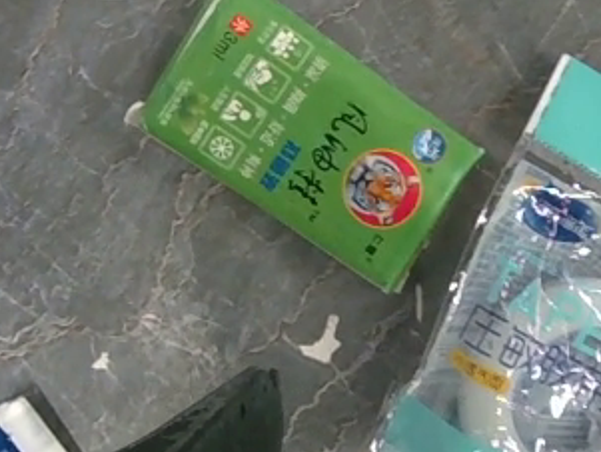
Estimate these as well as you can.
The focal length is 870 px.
Input: Measure how far the point at column 440, row 61 and the point at column 180, row 63 are from each other. Measure in inches. Answer in a sentence.
Output: Going straight from the point at column 440, row 61 to the point at column 180, row 63 covers 2.1 inches.
Input: Estimate depth: the point at column 302, row 253. Measure in inches. Answer in a sentence.
Output: In this image, the depth of the point at column 302, row 253 is roughly 7.4 inches.
Input: Please estimate how far the point at column 388, row 183 lies from the point at column 302, row 253. Measure in inches. Answer in a sentence.
Output: The point at column 388, row 183 and the point at column 302, row 253 are 1.2 inches apart.
